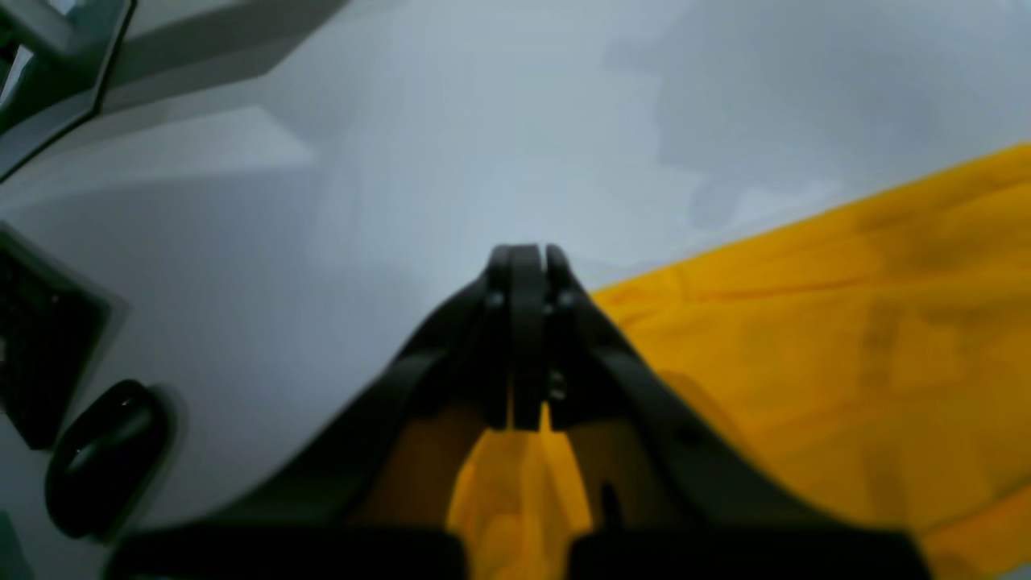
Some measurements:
Q1. How long does the dark fitting measure from end to end, in centimeters?
A1. 10.8

Q2. For a two-finger grasp, how wide is the dark fitting, in centimeters?
A2. 6.8

